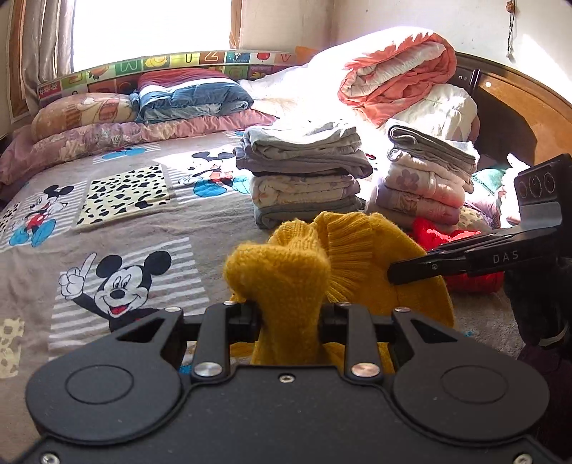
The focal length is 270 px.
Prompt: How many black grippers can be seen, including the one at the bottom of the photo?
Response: Two

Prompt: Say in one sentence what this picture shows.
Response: A black gripper holds a mustard-yellow knitted garment over a bed with a cartoon-print cover and stacks of folded laundry.

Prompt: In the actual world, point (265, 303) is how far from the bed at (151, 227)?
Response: 19.6 inches.

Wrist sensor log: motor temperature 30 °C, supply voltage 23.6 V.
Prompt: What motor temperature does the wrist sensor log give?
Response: 30 °C

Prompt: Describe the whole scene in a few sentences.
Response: A bed with a grey cartoon mouse bedspread fills most of the view, with pillows at the far end and piles of folded fabric on top. In front, a black gripper holds a bunched yellow knit garment, and another black gripper reaches in from the right. A bundled orange and white quilt sits behind the piles, near a curved wooden board.

